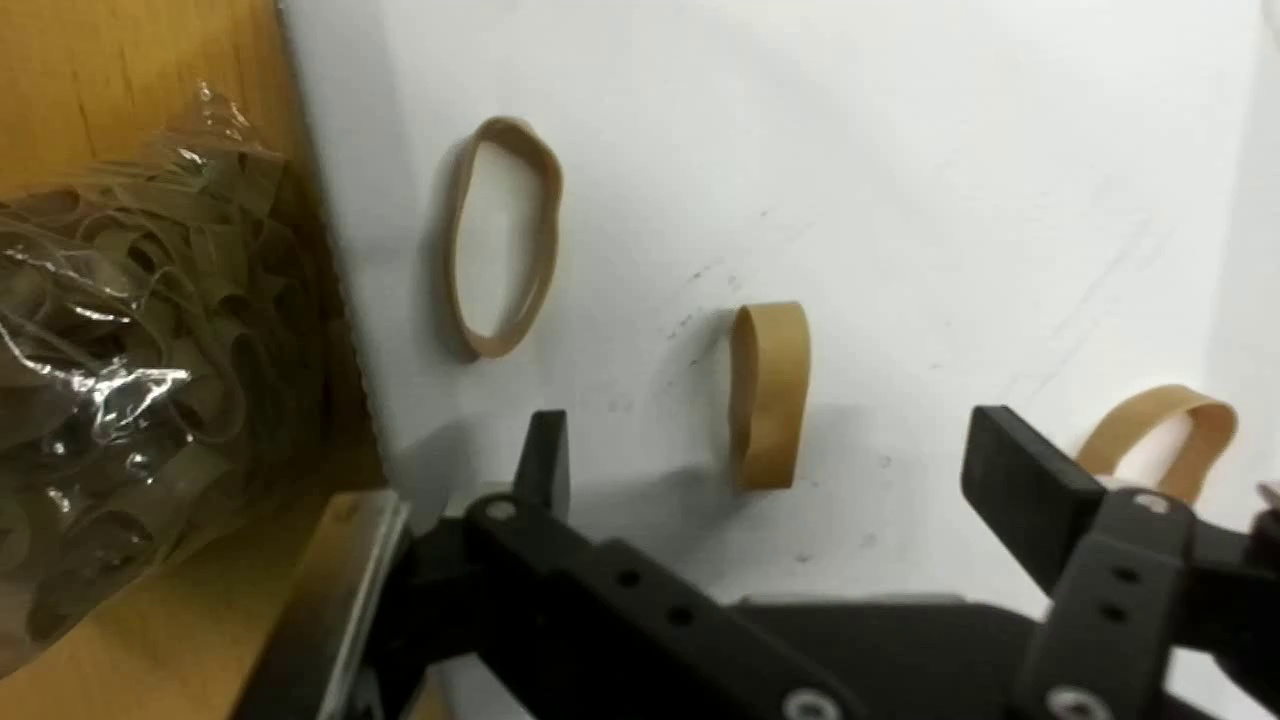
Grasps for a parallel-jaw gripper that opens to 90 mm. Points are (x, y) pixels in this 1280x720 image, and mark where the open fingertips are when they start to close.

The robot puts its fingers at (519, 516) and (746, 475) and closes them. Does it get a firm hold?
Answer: No

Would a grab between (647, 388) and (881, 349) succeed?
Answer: Yes

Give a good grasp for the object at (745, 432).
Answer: [[690, 395], [832, 392]]

